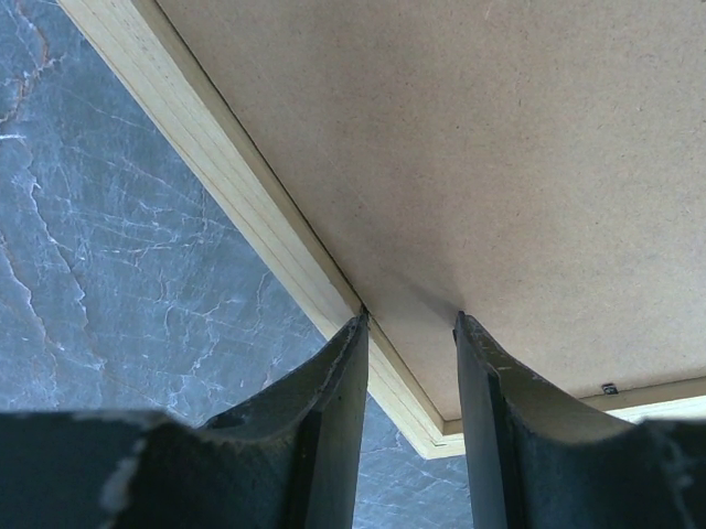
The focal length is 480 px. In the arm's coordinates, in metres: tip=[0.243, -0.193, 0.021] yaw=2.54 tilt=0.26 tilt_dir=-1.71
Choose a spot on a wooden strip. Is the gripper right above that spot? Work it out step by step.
Wooden strip: pixel (134, 38)
Going straight down, the gripper lands at: (415, 311)
Offset right in the picture ≈ -0.060 m
Offset up in the picture ≈ 0.082 m
Picture right, in the arm's axes = (cos(yaw), sin(yaw)) = (cos(2.54), sin(2.54)) = (-0.824, 0.566)
Picture up, in the arm's axes = (-sin(yaw), cos(yaw)) = (-0.566, -0.824)
Move = offset right · picture right + offset up · picture up = -0.060 · (-0.824, 0.566) + 0.082 · (-0.566, -0.824) = (0.003, -0.102) m
Target = tip + move = (0.243, -0.193) + (0.003, -0.102) = (0.246, -0.295) m
Length of the move = √(0.003² + (-0.102)²) = 0.102 m
Lined up (within 0.02 m)? 0.102 ≥ 0.02, so no
